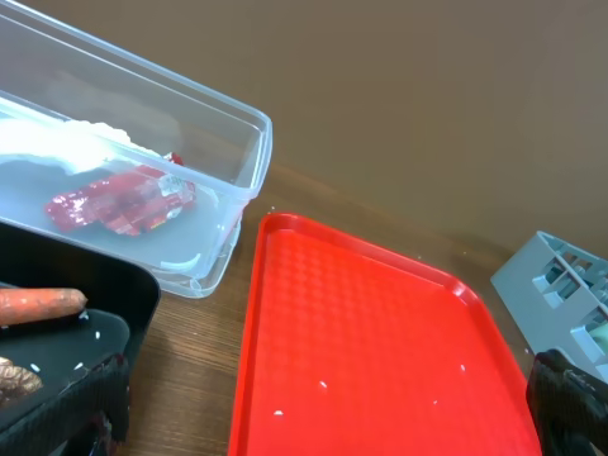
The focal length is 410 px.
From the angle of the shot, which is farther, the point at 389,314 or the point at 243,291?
the point at 389,314

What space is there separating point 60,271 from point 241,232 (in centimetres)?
18.8

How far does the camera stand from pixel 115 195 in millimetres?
337

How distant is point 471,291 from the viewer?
51.4 cm

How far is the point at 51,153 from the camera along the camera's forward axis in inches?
11.48

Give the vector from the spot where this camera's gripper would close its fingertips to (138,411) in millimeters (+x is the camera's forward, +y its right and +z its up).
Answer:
(150, -102, -73)

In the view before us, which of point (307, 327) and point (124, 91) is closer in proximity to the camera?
point (307, 327)

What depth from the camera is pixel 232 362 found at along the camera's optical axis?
11.79 inches

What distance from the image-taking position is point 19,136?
27.4cm

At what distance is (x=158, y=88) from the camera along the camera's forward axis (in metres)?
0.418

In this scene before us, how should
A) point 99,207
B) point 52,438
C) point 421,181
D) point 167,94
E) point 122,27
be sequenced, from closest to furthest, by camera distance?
1. point 52,438
2. point 99,207
3. point 167,94
4. point 122,27
5. point 421,181

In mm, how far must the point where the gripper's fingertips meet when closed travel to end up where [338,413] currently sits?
227

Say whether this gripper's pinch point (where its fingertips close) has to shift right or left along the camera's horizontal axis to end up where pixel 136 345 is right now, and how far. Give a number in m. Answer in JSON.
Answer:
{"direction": "left", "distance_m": 0.109}

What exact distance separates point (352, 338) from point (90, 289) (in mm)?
213

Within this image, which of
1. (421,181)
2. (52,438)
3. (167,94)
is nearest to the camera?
(52,438)

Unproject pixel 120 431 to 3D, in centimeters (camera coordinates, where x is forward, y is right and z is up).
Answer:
(9.5, -4.1, -4.6)

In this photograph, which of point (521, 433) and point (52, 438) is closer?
point (52, 438)

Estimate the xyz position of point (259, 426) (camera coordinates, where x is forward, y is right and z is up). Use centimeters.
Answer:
(26.4, -2.8, -12.7)

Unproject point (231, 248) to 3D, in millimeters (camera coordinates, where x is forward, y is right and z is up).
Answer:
(392, -67, -20)

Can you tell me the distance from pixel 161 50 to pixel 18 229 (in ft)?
1.209

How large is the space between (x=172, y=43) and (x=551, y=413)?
1.900 feet

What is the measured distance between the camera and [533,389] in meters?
0.090

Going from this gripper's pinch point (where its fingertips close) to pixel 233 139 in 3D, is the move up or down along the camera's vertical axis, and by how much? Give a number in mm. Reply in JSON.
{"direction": "up", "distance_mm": 127}

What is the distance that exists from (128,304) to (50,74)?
27.4 centimetres

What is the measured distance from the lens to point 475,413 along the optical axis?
35.5 centimetres

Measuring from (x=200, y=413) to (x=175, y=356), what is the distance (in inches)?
1.75

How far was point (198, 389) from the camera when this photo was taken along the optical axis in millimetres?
272
